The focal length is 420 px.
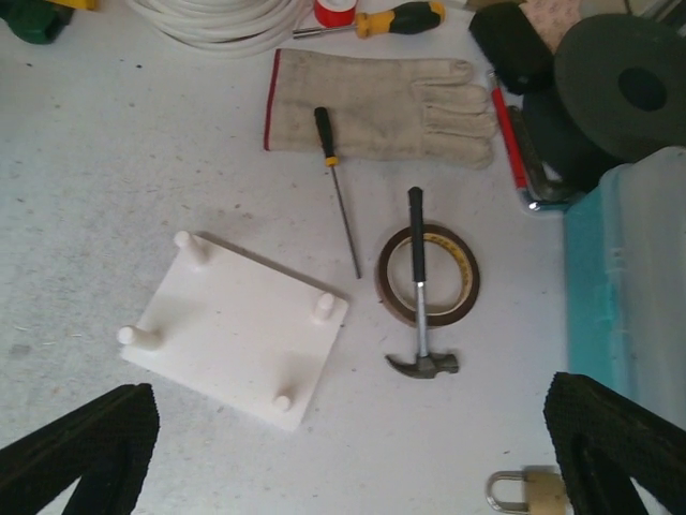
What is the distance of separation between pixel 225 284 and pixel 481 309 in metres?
0.24

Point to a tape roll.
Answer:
(429, 277)

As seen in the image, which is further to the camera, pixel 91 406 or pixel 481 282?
pixel 481 282

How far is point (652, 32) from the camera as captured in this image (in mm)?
458

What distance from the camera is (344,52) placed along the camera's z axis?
1.575ft

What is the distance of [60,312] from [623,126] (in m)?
0.56

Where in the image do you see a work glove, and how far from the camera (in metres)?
(386, 102), 0.443 metres

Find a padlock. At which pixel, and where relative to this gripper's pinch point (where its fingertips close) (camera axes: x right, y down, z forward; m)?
[525,494], offset (0.159, 0.172, 0.259)

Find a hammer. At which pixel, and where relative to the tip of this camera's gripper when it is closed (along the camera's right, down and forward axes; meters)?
(420, 311), offset (0.070, 0.016, 0.270)

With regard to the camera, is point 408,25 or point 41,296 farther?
point 408,25

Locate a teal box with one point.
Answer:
[632, 279]

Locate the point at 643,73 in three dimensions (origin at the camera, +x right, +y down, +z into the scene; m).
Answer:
(0.328, -0.197, 0.445)

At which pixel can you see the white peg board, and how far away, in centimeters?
(230, 327), 36.0 centimeters

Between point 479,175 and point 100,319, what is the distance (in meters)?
0.40

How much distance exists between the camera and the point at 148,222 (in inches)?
15.30

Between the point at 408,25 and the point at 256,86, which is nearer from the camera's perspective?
the point at 256,86

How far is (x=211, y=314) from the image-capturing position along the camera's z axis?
1.186 ft

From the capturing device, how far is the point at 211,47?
448 mm

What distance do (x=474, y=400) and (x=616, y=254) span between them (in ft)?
0.58

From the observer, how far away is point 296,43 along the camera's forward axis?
0.47 meters

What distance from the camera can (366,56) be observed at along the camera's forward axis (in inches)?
18.99

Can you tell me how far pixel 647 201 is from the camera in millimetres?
338

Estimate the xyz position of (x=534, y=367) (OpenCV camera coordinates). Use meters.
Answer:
(0.186, 0.106, 0.395)
